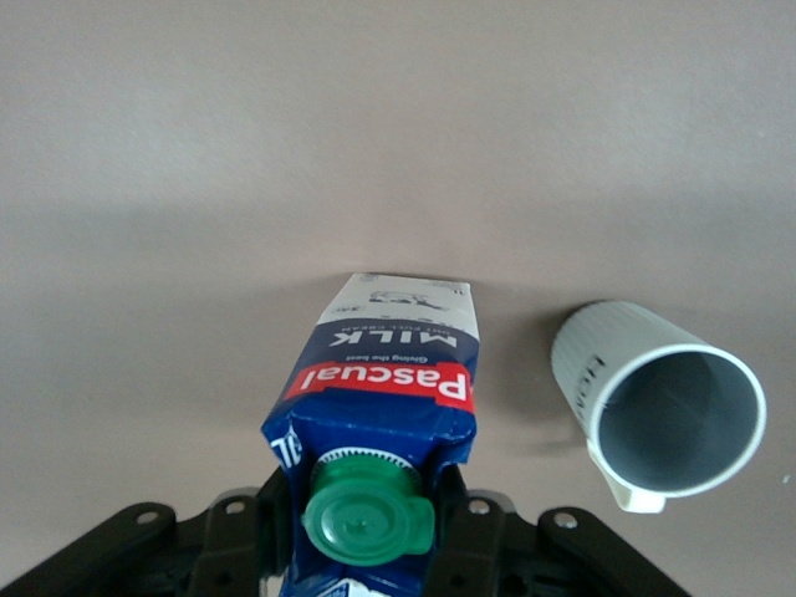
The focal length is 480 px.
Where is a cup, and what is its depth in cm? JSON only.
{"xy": [669, 409], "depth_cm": 29.6}
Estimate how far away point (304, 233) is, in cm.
31.7
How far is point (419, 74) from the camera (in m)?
0.288
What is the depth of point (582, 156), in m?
0.294
